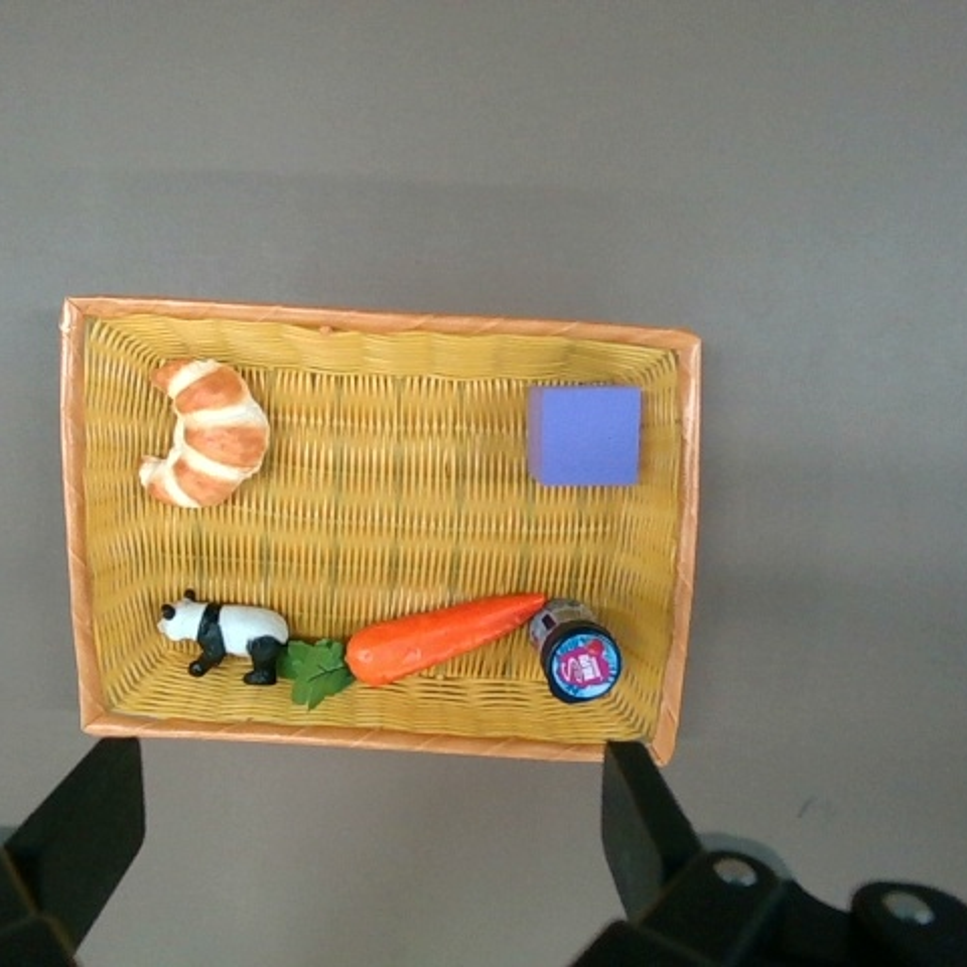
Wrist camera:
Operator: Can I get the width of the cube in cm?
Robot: 6.8 cm.
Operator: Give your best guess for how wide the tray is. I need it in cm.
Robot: 27.8 cm.
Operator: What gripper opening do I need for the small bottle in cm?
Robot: 4.4 cm.
